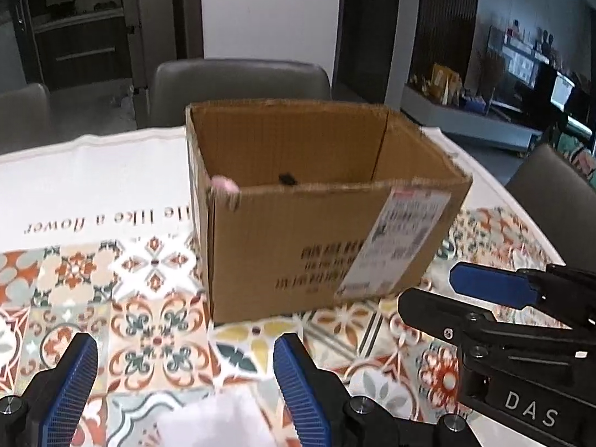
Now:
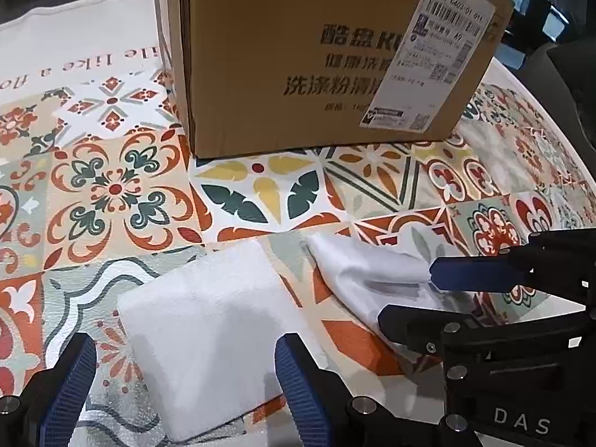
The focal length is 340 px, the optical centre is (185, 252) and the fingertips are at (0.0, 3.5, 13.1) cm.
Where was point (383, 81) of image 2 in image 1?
[351, 269]
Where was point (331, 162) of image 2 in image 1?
[310, 324]
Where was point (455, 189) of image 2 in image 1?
[411, 335]
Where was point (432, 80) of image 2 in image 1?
[393, 259]
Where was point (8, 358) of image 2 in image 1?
[81, 446]
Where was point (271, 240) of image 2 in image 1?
[258, 385]
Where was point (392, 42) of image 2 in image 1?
[356, 246]
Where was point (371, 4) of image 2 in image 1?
[340, 225]
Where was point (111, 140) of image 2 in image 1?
[154, 300]
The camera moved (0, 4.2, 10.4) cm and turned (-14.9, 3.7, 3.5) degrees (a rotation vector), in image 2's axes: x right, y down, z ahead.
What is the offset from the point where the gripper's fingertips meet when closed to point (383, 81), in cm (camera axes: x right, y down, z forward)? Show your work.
Same point in image 1: (351, 269)
Lens distortion: too large to triangulate
Estimated depth ≈ 16.2 cm
Right of the camera ≈ 12.1 cm
Down from the camera ≈ -10.4 cm
From the fingertips = (right, down, depth) - fingertips = (12.1, -10.4, 16.2) - (0.0, 3.5, 13.1) = (12.1, -13.9, 3.1) cm
Between the fingers? no
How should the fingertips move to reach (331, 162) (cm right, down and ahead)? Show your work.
Same point in image 1: (310, 324)
Lens distortion: too large to triangulate
Estimated depth ≈ 20.9 cm
Right of the camera ≈ 9.8 cm
Down from the camera ≈ -6.1 cm
From the fingertips = (right, down, depth) - fingertips = (9.8, -6.1, 20.9) - (0.0, 3.5, 13.1) = (9.8, -9.6, 7.8) cm
Between the fingers? no
